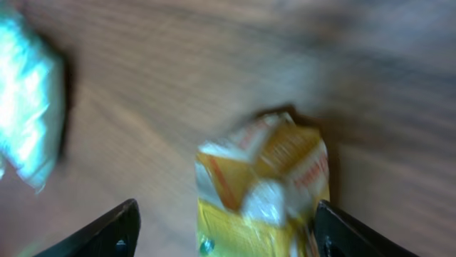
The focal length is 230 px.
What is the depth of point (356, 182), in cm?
12.0
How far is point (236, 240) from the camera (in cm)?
8.7
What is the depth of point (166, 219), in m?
0.185
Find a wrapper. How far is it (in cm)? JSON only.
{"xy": [261, 166], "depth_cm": 9.1}
